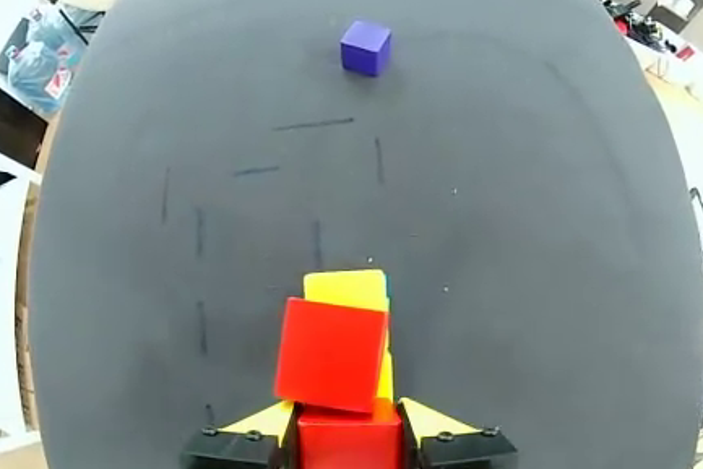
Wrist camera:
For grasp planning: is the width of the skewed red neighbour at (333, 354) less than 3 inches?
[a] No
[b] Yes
[b] Yes
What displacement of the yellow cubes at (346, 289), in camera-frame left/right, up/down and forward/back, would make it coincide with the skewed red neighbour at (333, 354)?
left: 0.1 inches, then down: 0.7 inches, then back: 1.4 inches
